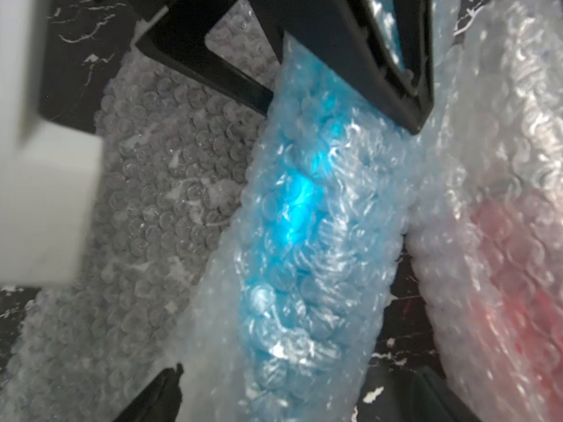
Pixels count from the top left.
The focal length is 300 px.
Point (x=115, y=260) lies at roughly 7.1 inches from the camera.
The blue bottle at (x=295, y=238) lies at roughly 3.8 inches from the camera.
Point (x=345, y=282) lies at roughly 3.8 inches from the camera.
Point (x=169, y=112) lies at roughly 7.3 inches from the camera.
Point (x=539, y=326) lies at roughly 3.6 inches from the camera.
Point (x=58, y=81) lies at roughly 8.0 inches from the camera.
